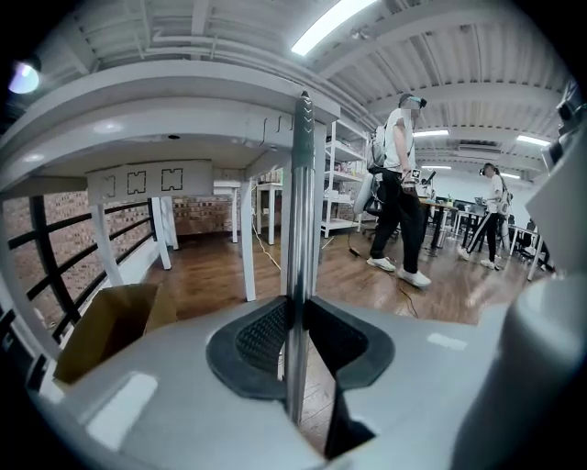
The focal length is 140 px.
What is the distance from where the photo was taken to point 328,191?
2.009 m

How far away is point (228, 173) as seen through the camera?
55.1cm

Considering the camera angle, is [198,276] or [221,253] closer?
[198,276]

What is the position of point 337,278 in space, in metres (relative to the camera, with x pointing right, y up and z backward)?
(0.342, -0.355, -1.063)

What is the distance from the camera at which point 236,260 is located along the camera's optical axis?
1.270 m

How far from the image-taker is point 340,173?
200.0 cm

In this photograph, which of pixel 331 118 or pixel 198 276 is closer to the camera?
pixel 331 118

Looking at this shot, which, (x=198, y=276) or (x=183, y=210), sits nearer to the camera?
(x=198, y=276)

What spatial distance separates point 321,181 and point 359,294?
3.014 ft

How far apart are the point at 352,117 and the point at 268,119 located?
3825mm

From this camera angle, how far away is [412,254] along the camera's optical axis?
3.032 feet

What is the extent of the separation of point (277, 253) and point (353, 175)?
203.1cm

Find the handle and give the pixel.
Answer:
[299, 201]

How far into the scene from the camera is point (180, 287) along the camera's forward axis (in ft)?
2.566

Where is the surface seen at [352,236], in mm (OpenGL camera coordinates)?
(979, -31, -2275)

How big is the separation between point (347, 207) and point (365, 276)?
2.476 meters

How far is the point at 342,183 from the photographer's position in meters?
3.057

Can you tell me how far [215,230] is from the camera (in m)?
1.824
